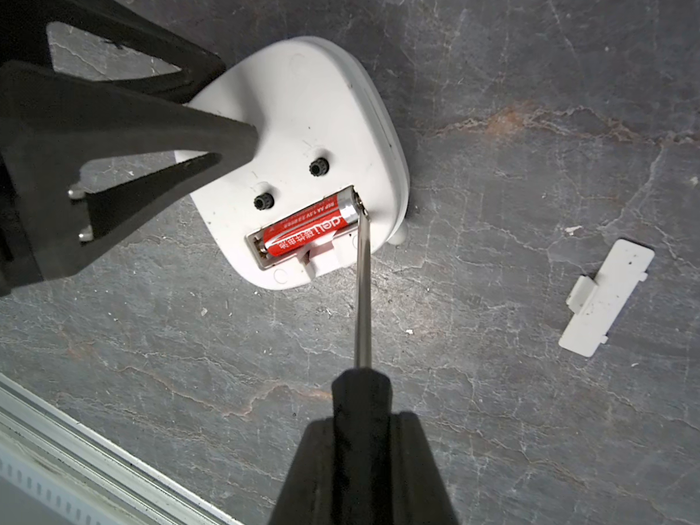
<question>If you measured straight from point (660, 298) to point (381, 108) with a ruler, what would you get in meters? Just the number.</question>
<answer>0.151</answer>
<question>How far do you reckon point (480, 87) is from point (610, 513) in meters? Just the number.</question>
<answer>0.232</answer>
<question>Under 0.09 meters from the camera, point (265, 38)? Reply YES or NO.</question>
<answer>NO</answer>
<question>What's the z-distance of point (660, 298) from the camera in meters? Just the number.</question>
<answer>0.175</answer>
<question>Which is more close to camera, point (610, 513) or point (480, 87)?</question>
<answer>point (480, 87)</answer>
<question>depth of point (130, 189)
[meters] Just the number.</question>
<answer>0.139</answer>
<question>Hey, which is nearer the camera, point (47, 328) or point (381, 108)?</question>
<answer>point (381, 108)</answer>
